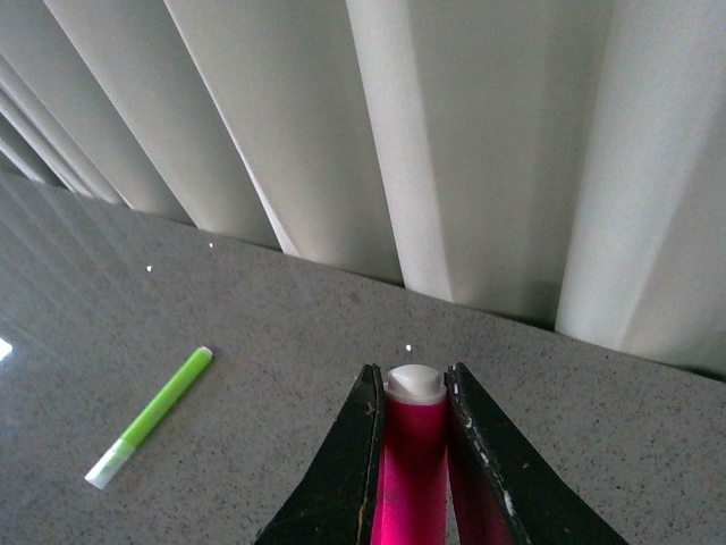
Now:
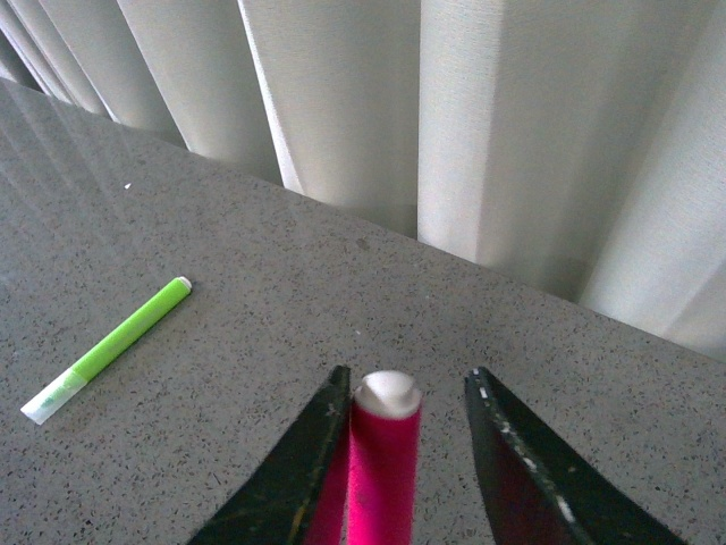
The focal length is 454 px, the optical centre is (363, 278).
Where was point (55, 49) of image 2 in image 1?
[76, 157]
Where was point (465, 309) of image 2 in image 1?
[447, 346]
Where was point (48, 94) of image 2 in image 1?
[72, 191]
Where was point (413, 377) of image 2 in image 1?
hidden
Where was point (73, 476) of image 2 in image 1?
[132, 530]
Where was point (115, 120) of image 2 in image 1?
[132, 208]
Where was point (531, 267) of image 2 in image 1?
[505, 298]
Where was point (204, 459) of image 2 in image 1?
[238, 503]
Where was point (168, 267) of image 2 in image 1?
[191, 338]
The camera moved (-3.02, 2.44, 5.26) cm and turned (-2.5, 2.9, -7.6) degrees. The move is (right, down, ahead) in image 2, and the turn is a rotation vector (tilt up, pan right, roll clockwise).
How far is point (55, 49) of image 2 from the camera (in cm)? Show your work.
Match in image 1: (76, 157)
Lens distortion: small
With the camera's turn undone = (76, 157) rotated by (2.5, -2.9, 7.6) degrees = (59, 91)
Parallax in y = 91 − 49 = 42 px
Pixels from centre = 91 − 278 = -187 px
Depth = (focal length × move down − pixels from centre × move ahead) ÷ parallax = (454 × 2.44 − (-187) × 5.26) ÷ 42 = (1107.76 − (-983.62)) ÷ 42 = 2091.38 ÷ 42 = 49.8 cm
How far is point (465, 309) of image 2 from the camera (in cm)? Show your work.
Match in image 1: (447, 346)
Lens distortion: small
With the camera's turn undone = (447, 346) rotated by (2.5, -2.9, 7.6) degrees = (415, 334)
Parallax in x = 415 − 465 = -50 px
Pixels from centre = 415 − 363 = 52 px
Depth = (focal length × move right − pixels from centre × move ahead) ÷ parallax = (454 × (-3.02) − 52 × 5.26) ÷ (-50) = (-1371.08 − 273.52) ÷ (-50) = -1644.6 ÷ (-50) = 32.9 cm
